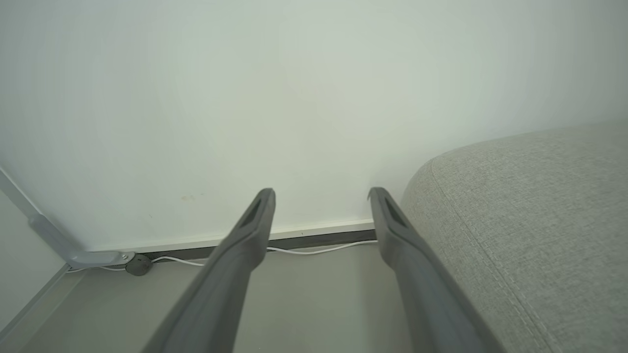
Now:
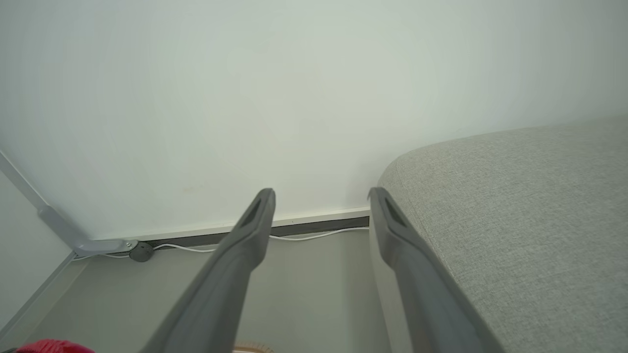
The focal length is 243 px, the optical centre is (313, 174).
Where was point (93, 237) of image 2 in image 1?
[88, 248]
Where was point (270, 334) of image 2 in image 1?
out of view
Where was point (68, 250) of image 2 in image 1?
[62, 262]
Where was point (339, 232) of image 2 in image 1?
[354, 245]
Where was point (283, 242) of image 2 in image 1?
[292, 256]
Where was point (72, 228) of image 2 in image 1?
[66, 238]
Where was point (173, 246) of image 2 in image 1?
[173, 259]
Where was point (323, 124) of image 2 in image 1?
[337, 123]
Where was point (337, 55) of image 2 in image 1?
[355, 43]
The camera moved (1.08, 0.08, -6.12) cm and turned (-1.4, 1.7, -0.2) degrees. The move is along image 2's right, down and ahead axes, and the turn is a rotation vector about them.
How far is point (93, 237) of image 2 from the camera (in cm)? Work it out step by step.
In image 1: (88, 248)
Lens distortion: too large to triangulate
Depth ≈ 66.9 cm
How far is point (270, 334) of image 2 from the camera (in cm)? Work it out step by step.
In image 1: out of view, so can't triangulate
Depth ≈ 45.8 cm
